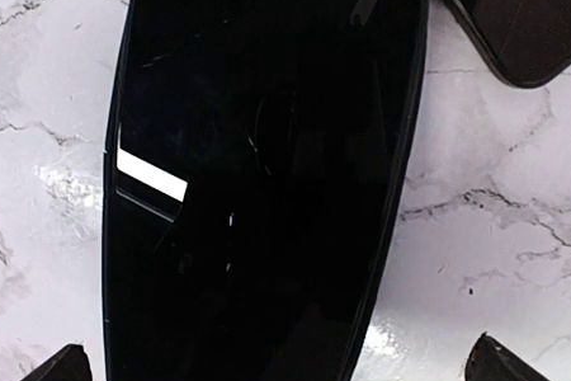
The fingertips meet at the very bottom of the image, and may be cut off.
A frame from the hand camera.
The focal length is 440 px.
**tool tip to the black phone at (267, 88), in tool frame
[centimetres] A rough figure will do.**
0 cm left / 6 cm up / 4 cm forward

